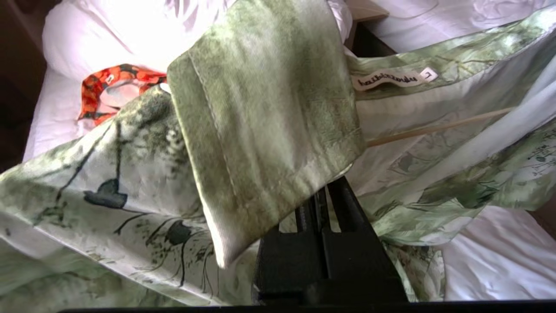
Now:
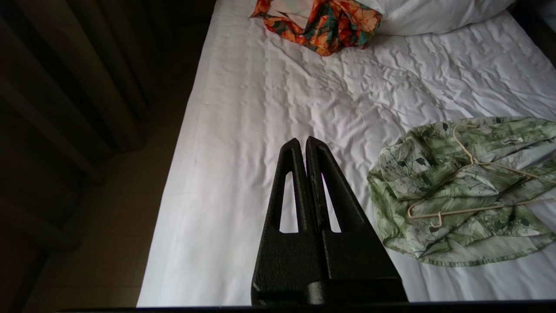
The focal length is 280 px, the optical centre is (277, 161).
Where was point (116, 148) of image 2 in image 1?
out of view
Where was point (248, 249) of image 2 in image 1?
out of view
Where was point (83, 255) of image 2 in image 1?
out of view
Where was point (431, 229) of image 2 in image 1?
out of view
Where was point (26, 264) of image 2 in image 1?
out of view
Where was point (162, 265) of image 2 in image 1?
out of view
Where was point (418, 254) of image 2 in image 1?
out of view
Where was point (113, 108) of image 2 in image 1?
out of view
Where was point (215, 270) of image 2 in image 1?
out of view
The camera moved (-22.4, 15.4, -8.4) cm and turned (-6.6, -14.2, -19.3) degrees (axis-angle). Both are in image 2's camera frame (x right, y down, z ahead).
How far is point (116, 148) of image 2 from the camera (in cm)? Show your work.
Match in image 1: out of view, so can't triangulate
Depth by eye: about 138.2 cm
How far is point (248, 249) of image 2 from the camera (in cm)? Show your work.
Match in image 1: out of view, so can't triangulate
Depth by eye: about 56.0 cm
